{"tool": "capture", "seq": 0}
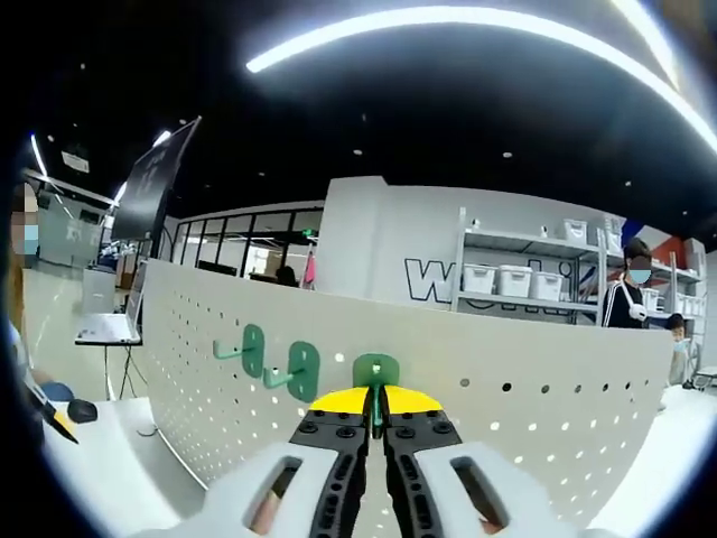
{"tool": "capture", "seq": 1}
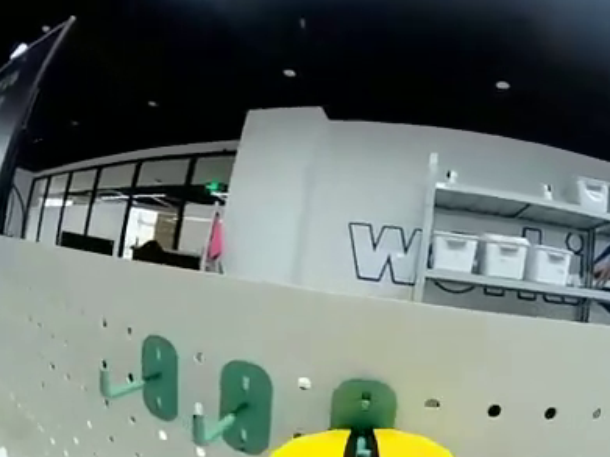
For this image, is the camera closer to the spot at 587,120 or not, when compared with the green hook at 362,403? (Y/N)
N
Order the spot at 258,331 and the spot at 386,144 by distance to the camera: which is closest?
the spot at 258,331
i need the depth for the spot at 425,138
2645 mm
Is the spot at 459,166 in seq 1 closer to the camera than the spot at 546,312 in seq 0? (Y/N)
N
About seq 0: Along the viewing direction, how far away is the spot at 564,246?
1685 mm
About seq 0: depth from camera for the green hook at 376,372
115 mm
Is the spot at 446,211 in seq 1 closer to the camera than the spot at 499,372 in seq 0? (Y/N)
N
